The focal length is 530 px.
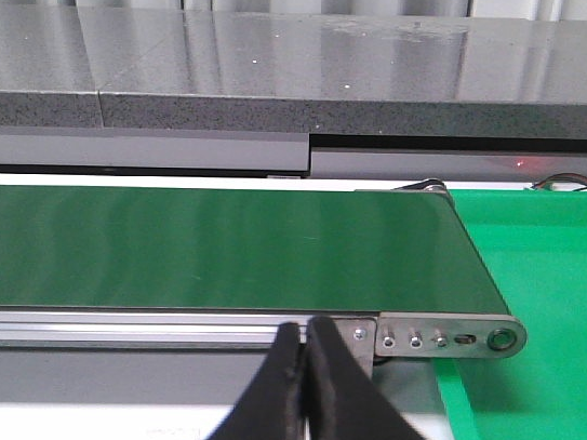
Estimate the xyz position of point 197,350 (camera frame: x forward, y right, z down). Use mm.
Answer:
(321, -58, 78)

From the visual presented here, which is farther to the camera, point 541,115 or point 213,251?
point 541,115

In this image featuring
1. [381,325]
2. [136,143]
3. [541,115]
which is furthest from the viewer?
[136,143]

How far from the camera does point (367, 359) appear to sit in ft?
0.98

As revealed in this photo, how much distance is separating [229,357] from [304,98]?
29.6 centimetres

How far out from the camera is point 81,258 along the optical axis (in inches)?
13.13

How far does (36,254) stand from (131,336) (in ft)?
0.30

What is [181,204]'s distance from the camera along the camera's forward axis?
397mm

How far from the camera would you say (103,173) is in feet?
2.02

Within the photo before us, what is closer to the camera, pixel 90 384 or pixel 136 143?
pixel 90 384

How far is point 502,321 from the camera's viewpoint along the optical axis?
0.29 metres

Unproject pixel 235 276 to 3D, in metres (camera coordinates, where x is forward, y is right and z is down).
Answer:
(0.319, -0.035, 0.034)

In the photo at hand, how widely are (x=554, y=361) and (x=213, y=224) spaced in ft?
0.81

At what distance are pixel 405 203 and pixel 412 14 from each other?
80.2 cm

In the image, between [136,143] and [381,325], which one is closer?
[381,325]

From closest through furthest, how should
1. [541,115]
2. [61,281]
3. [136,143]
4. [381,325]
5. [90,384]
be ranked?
[381,325]
[61,281]
[90,384]
[541,115]
[136,143]

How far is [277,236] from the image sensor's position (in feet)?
1.18

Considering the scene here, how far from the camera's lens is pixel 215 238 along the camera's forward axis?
1.170ft

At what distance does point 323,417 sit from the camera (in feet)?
0.26

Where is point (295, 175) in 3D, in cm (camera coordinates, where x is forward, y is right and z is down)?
(61.7, 0.3, -5.2)

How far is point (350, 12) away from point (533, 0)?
35.6 centimetres

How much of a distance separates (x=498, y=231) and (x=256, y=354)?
0.943 feet

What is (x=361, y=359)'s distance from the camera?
30.0cm
